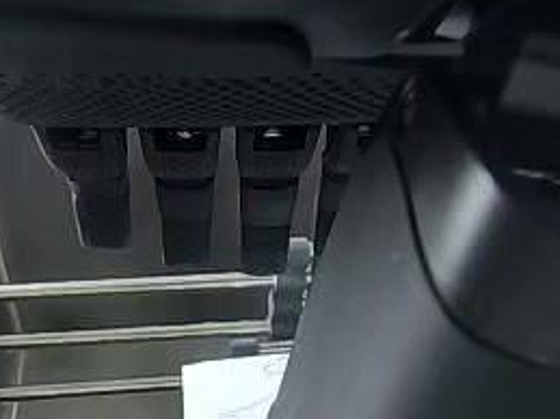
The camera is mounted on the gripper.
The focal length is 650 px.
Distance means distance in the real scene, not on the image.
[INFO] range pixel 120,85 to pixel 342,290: 3.5 cm
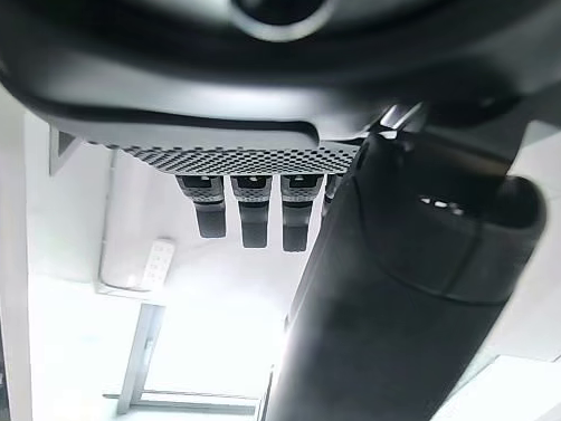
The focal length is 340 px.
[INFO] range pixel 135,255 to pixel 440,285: 117.1 cm
